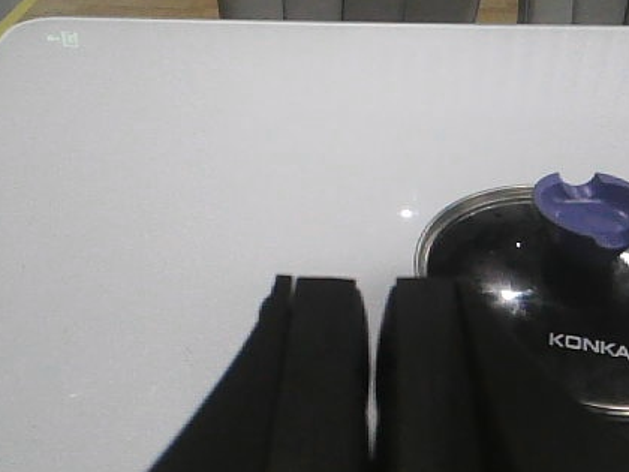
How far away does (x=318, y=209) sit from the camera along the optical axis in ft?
1.904

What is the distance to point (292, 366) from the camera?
0.093 m

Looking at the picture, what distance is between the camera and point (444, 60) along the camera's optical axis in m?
0.800

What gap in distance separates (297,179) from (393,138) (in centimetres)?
11.0

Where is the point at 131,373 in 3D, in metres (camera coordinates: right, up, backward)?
(-0.106, -0.079, -0.453)

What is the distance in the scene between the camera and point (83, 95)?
28.54 inches

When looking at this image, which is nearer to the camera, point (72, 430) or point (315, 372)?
point (315, 372)

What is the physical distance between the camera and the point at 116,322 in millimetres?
486

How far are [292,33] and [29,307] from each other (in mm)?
483

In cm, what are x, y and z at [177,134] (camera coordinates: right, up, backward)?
(-12.4, 9.2, -67.1)

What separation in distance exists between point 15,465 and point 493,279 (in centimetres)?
26.1

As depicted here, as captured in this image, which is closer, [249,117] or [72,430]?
[72,430]

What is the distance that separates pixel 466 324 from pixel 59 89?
70.3 cm

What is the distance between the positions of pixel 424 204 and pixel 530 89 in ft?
0.822

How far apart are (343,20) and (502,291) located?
3.536 feet

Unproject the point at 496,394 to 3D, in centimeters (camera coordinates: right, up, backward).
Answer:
(2.1, -1.8, -8.4)

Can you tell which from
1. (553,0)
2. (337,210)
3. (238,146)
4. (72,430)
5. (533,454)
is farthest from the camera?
(553,0)

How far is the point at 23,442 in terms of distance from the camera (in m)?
0.417

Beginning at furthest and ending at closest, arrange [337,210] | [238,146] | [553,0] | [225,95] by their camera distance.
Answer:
[553,0] > [225,95] > [238,146] > [337,210]

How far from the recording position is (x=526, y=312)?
1.140ft

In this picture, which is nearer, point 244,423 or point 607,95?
point 244,423

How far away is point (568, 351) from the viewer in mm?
328

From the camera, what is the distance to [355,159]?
63.8 centimetres
